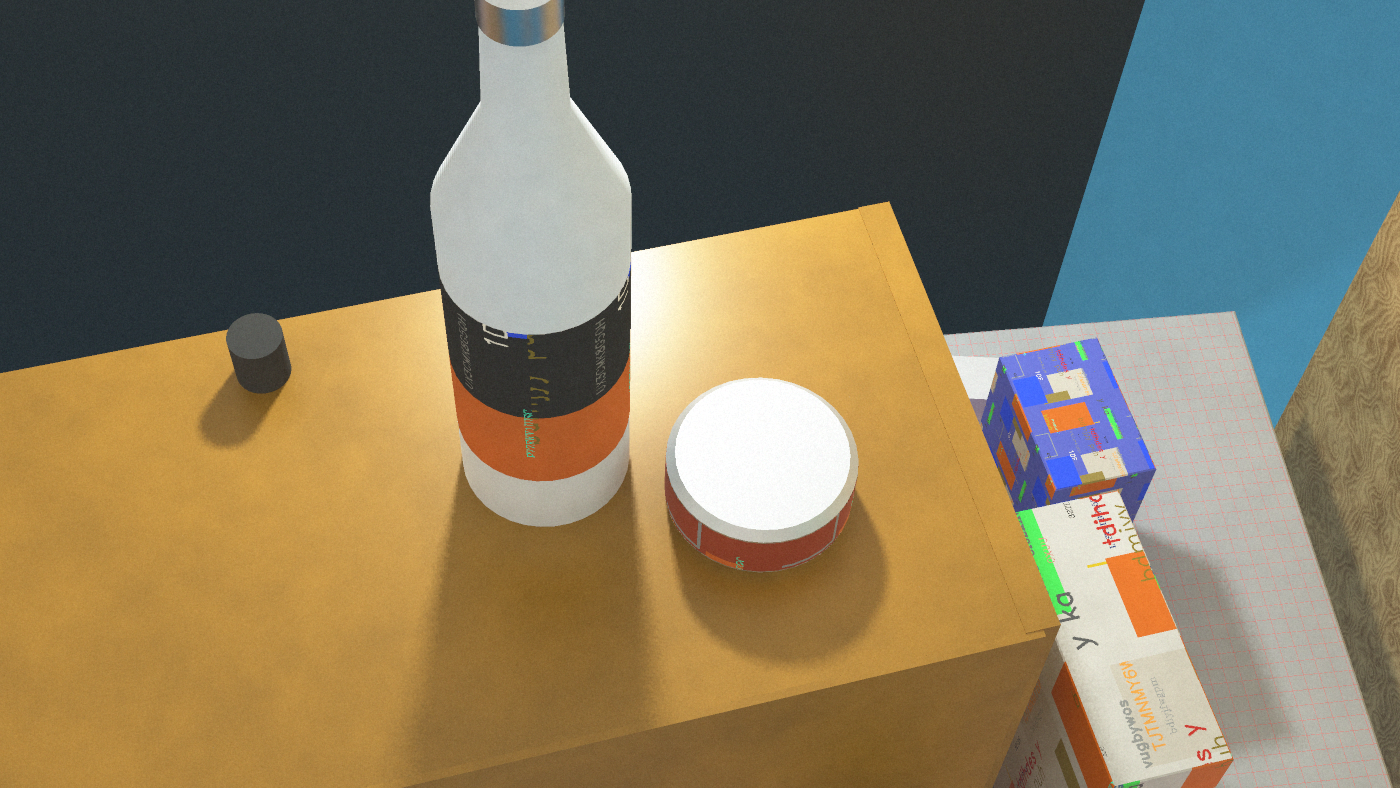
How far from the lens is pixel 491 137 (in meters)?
0.69

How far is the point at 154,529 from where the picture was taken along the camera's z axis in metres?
0.87

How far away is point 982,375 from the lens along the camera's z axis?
1.28m

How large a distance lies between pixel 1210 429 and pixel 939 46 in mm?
407

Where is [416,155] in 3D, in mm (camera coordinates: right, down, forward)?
(-228, -191, 1573)

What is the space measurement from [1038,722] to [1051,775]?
29 millimetres

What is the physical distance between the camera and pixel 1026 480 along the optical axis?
1.12 m

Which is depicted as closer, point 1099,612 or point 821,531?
point 821,531

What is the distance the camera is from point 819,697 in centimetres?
84.3

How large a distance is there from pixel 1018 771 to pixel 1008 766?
1.8cm

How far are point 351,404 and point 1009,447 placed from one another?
1.360ft

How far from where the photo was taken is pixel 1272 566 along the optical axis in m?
1.25

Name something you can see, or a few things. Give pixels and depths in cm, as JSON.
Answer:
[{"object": "can", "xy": [760, 474], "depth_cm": 85.3}, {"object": "bottle", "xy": [535, 280], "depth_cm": 72.1}]

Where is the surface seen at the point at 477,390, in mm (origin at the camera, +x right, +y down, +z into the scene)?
(-91, -1, 797)

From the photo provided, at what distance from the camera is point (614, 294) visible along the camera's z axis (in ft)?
2.48

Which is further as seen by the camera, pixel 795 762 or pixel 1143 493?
pixel 1143 493

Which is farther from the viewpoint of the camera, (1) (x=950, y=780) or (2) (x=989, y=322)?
(2) (x=989, y=322)

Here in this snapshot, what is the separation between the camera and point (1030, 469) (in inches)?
43.76
